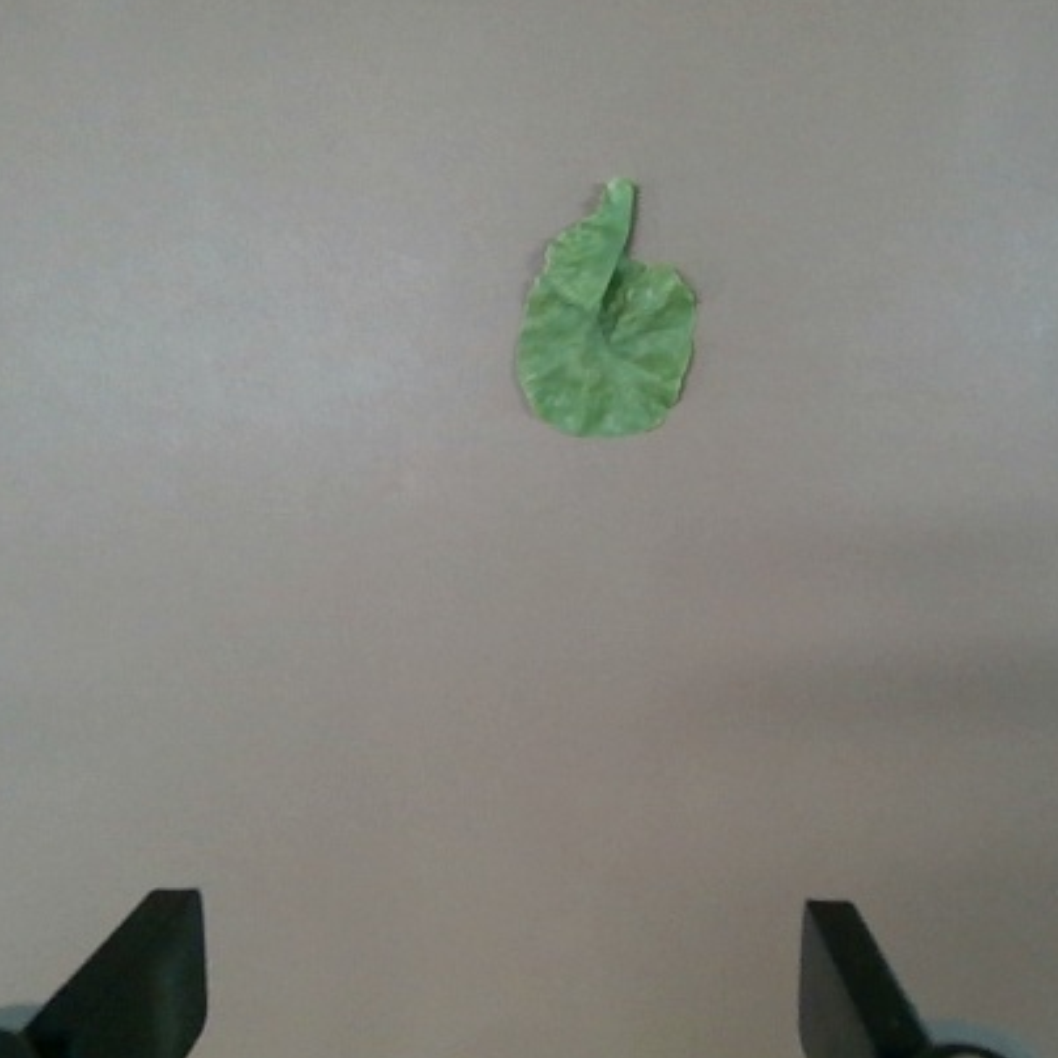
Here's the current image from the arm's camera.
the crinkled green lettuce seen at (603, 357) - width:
9.8cm.
